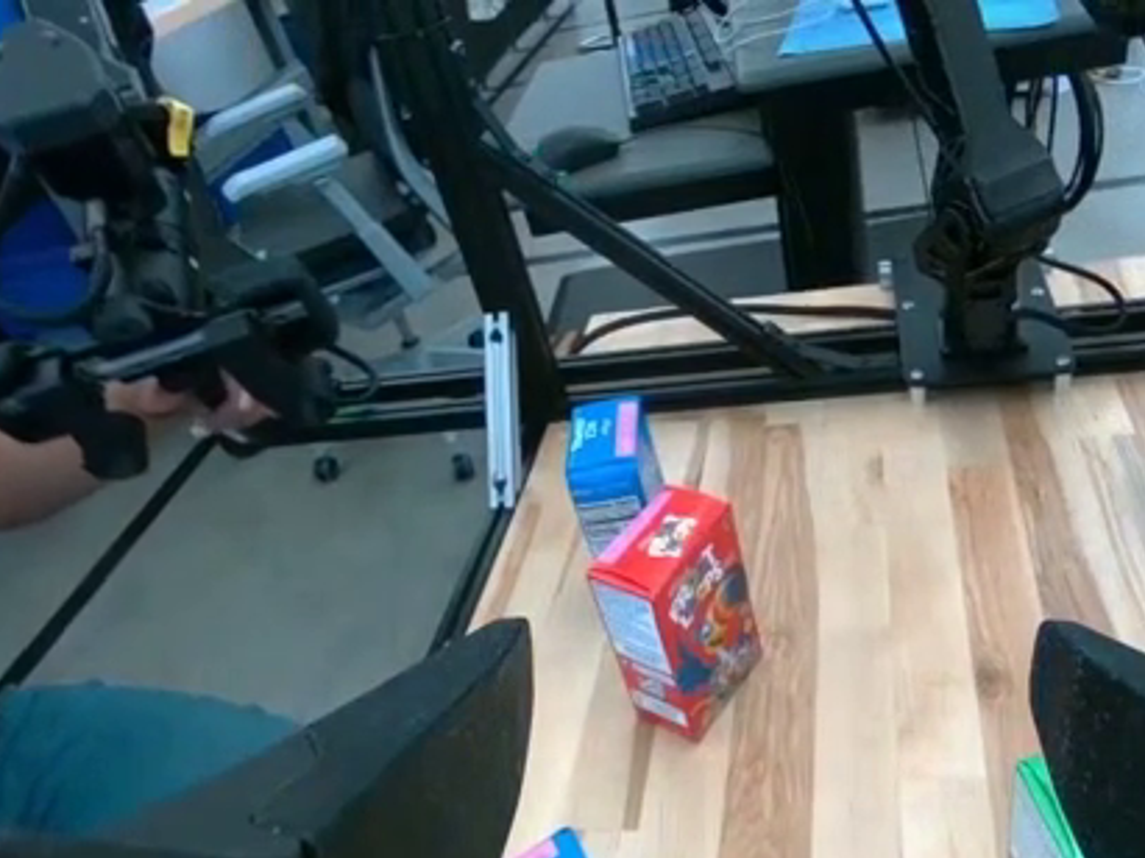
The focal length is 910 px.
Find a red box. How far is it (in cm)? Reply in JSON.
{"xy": [667, 575], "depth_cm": 43.5}
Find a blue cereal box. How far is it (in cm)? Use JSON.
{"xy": [611, 463], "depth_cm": 51.1}
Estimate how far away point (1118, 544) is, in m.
0.560
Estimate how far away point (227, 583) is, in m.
2.063
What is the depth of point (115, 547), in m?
2.255
